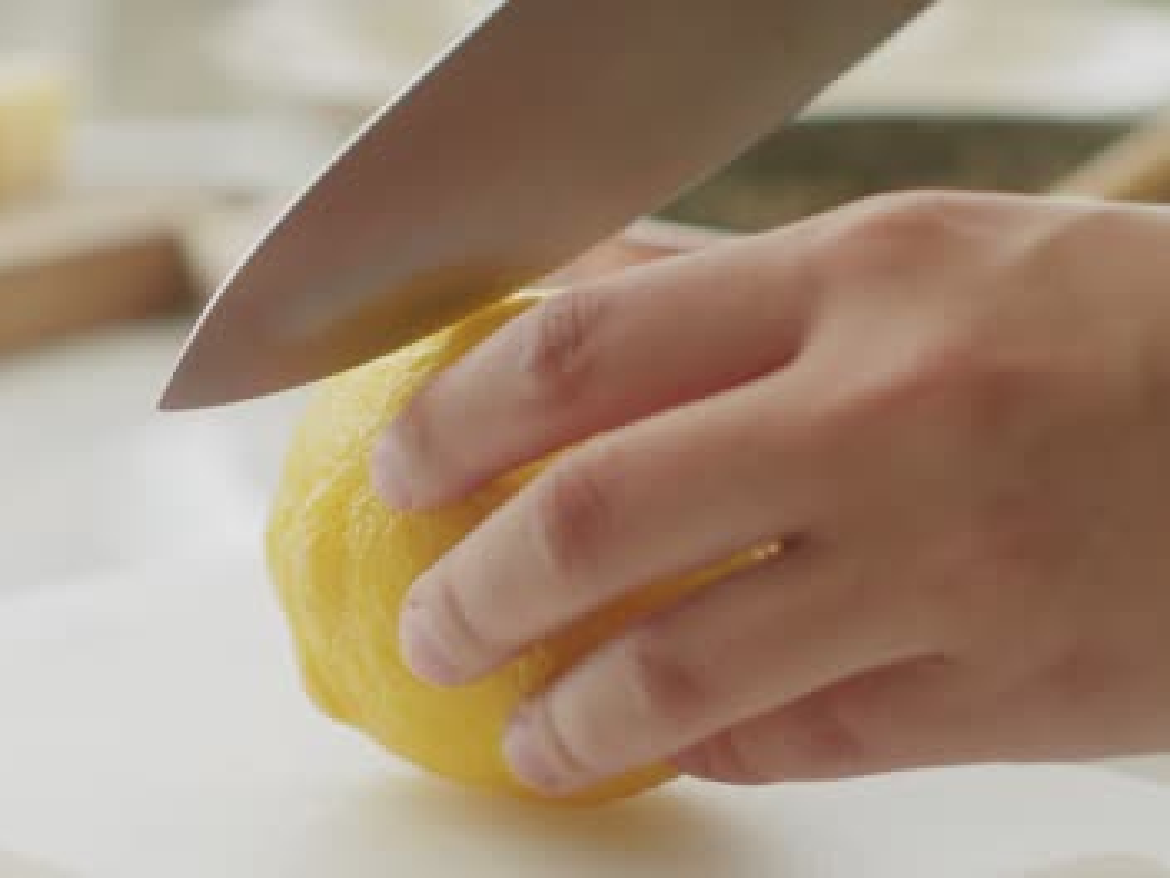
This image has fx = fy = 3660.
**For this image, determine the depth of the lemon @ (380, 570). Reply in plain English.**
The lemon @ (380, 570) has a depth from the camera of 52.4 cm.

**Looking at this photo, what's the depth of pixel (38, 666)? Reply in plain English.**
From where the picture was taken, pixel (38, 666) is about 60.2 cm away.

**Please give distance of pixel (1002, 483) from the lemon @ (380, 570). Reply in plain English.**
Pixel (1002, 483) and the lemon @ (380, 570) sit about 9.9 cm from each other.

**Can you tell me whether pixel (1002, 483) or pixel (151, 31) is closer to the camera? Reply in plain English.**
Weighing pixel (1002, 483) against pixel (151, 31) for camera distance, the nearer is pixel (1002, 483).

